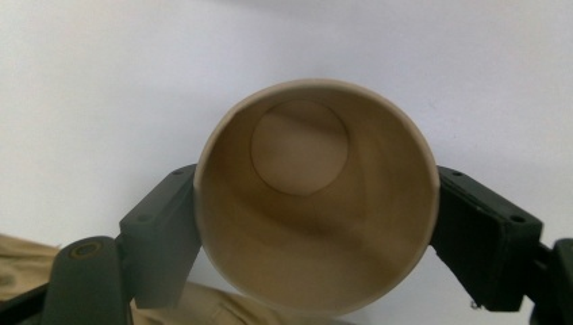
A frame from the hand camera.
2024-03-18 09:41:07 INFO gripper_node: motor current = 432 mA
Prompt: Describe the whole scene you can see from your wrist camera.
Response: A tan cup is seen from above, open end towards the camera, with a dark gripper jaw on either side of it. Behind it is a plain, pale surface. Some tan material shows along the lower left edge.

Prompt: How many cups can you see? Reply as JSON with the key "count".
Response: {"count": 1}

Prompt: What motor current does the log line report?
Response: 432 mA

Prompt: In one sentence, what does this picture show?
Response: It shows a view into an empty tan cup between two dark gripper jaws, over a pale surface.

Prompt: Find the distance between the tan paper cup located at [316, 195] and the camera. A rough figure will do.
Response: Its depth is about 18 cm.

